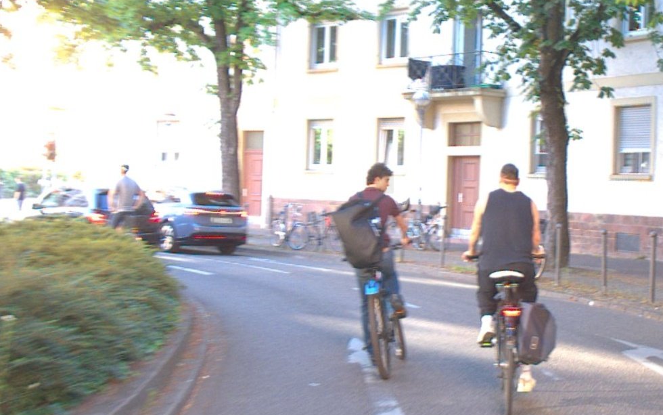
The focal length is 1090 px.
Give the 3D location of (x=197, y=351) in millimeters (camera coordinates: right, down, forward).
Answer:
(-1188, 1221, 9885)

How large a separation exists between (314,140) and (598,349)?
24319mm

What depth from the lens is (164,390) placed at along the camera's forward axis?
778 centimetres

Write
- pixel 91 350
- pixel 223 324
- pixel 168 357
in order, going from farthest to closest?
1. pixel 223 324
2. pixel 168 357
3. pixel 91 350

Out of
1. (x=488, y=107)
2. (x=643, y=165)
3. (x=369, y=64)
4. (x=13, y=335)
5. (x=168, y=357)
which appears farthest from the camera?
(x=369, y=64)

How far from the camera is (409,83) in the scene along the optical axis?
104 feet

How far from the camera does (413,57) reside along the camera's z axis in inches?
1238

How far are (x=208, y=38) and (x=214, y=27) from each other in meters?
0.39

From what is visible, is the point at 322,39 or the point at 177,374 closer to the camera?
the point at 177,374

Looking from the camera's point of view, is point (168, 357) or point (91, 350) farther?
point (168, 357)

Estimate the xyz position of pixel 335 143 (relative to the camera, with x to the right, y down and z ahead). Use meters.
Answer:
(0.13, -1.87, 33.82)

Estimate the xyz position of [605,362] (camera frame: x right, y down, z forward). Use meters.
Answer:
(2.57, 1.39, 10.13)

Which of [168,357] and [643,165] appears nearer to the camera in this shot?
[168,357]

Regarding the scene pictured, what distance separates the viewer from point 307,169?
114 feet

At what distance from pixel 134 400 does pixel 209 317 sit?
5754 millimetres

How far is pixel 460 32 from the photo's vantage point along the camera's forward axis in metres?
30.4

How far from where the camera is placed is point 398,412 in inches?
302

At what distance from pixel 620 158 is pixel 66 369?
20.6 metres

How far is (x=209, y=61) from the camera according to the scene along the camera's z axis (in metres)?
37.5

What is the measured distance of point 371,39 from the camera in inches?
1293

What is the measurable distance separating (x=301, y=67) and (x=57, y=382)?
95.6ft

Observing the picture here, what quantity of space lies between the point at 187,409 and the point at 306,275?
12.2 metres

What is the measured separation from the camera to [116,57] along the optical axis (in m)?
33.4
